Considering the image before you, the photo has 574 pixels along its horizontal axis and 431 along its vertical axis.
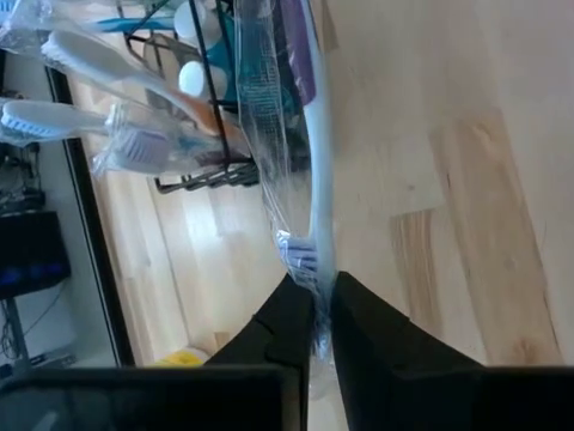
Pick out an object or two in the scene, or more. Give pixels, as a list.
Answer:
- wrapped toothbrush (304, 156)

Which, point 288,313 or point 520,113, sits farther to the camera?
point 520,113

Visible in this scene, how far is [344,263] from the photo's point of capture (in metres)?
0.363

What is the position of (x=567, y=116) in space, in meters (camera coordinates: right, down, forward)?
(0.188, -0.066, 0.259)

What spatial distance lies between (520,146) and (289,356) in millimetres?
281

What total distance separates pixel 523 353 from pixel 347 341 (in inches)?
10.72

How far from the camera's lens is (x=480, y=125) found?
0.289 meters

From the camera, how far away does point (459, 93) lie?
11.65 inches

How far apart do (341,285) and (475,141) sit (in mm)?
247

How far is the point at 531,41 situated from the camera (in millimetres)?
267

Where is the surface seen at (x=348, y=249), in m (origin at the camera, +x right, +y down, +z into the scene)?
(0.057, 0.032, 0.360)

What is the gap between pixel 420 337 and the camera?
0.220 ft

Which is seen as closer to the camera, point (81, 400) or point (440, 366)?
point (81, 400)

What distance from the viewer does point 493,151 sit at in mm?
286

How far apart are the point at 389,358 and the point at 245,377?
0.034 m

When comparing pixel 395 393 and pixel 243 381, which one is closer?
pixel 243 381

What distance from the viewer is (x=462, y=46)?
0.292 metres

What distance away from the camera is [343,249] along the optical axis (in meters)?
0.363
